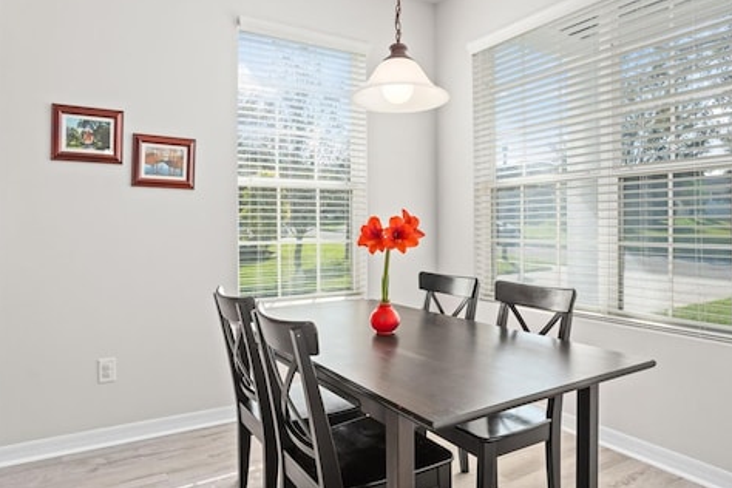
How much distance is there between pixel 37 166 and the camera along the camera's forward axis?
8.91 feet

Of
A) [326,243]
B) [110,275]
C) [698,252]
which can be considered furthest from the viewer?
[326,243]

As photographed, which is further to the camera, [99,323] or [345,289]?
[345,289]

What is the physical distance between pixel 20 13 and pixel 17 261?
1288 mm

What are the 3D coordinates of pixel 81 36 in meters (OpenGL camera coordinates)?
(-1.56, 1.14, -2.80)

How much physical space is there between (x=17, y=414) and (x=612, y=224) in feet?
10.9

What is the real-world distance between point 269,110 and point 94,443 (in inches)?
87.2

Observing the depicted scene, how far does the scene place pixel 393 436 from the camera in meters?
1.32

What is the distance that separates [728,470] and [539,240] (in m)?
1.51

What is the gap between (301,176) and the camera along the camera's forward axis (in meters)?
3.52

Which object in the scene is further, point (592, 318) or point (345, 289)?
point (345, 289)

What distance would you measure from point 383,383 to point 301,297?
7.14ft

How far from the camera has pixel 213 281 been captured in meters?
3.21

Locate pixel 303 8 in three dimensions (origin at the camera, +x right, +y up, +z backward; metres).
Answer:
(-0.42, 1.59, -3.45)

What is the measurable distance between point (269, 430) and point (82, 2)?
8.19 ft

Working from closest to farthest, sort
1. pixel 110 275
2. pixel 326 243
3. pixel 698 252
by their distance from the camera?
pixel 698 252 → pixel 110 275 → pixel 326 243

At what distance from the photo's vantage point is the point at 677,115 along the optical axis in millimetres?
2509

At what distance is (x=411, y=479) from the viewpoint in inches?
52.8

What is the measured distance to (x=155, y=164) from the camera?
299 cm

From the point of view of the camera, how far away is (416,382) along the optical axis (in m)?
1.45

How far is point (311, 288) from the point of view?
3.61 meters

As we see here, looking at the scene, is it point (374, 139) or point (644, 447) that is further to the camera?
point (374, 139)

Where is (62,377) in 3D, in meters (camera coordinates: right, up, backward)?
(-1.64, -0.72, -2.80)
